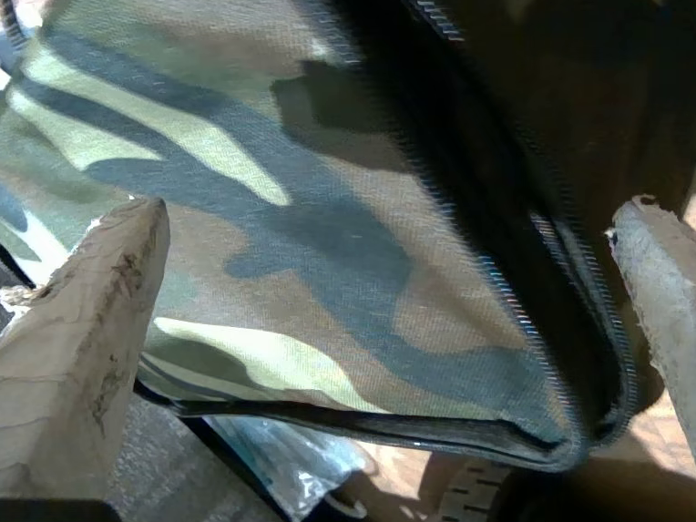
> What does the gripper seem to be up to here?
It seems to be reaching for or handling a zipped fabric item.
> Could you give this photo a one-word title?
Camouflage
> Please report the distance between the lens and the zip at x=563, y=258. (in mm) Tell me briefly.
158 millimetres from the camera.
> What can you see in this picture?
A camouflage-patterned fabric item with a dark zip and black edging sits between two worn, pale gripper fingers, with some crinkled clear plastic below it.
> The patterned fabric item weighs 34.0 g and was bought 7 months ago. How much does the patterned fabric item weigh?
34.0 g
